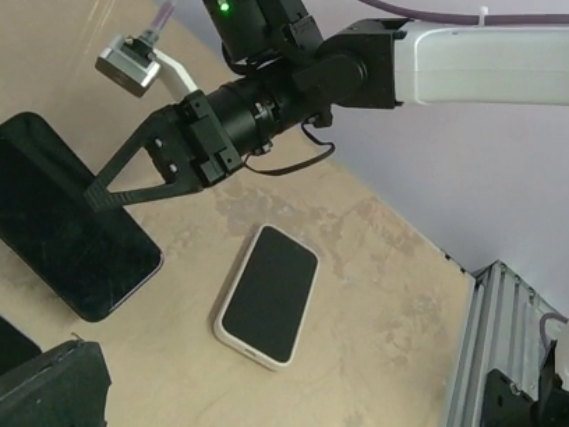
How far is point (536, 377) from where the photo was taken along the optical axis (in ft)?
2.249

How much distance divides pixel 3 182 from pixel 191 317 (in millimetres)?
179

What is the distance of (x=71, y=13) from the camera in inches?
25.24

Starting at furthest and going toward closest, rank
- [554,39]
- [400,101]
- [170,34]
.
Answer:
[170,34] → [400,101] → [554,39]

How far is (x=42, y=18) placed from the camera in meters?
0.609

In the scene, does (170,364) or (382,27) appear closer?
(382,27)

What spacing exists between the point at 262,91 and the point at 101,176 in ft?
0.444

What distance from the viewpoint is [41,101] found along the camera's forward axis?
53.4 centimetres

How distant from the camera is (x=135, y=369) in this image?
42.4 centimetres

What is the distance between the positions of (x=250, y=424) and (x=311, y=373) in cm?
8.3

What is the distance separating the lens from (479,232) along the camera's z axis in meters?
0.805

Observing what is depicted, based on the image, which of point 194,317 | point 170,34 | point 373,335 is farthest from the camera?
point 170,34

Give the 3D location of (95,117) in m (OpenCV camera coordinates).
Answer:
(-0.187, -0.096, 0.560)

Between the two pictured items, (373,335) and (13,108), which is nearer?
(13,108)

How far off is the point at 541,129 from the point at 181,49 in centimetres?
49.1

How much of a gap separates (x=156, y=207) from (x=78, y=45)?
225 millimetres

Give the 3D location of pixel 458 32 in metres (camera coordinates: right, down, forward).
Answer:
(0.123, -0.128, 0.368)

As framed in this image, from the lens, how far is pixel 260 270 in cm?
53.5

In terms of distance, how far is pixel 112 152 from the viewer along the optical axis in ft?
1.779

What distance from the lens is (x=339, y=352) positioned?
53.8 centimetres

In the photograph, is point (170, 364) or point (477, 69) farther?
point (170, 364)

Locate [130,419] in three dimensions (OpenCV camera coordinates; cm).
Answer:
(-10.5, 14.2, 39.9)

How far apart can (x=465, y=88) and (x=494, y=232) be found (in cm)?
47.1
